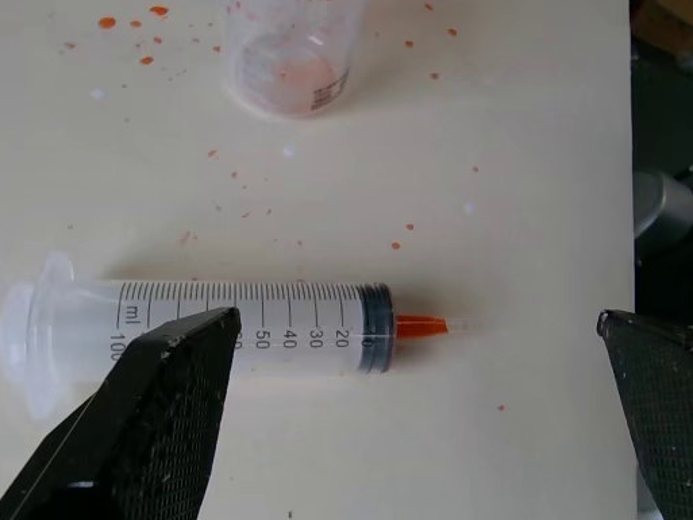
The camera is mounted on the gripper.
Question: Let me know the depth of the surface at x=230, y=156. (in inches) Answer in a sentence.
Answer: The depth of the surface at x=230, y=156 is 9.9 in.

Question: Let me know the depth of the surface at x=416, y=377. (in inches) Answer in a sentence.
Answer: The depth of the surface at x=416, y=377 is 8.3 in.

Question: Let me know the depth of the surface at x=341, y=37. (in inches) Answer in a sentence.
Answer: The depth of the surface at x=341, y=37 is 10.1 in.

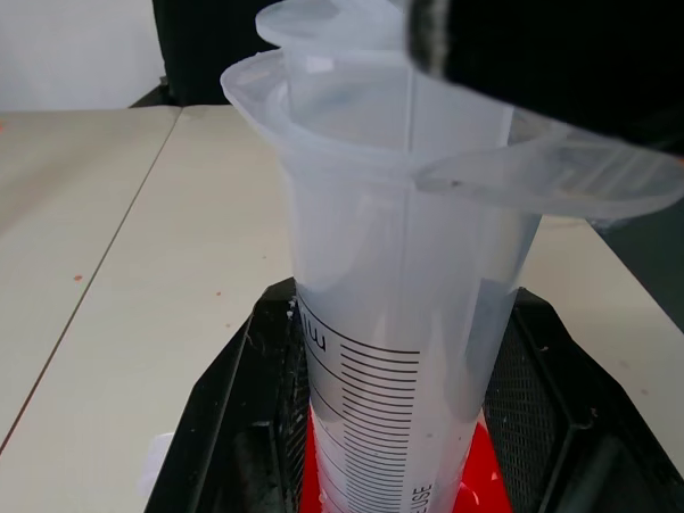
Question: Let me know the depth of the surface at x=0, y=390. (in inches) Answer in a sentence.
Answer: The depth of the surface at x=0, y=390 is 10.0 in.

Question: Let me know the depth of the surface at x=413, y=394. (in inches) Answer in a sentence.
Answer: The depth of the surface at x=413, y=394 is 2.8 in.

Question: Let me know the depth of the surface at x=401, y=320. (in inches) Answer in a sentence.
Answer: The depth of the surface at x=401, y=320 is 2.5 in.

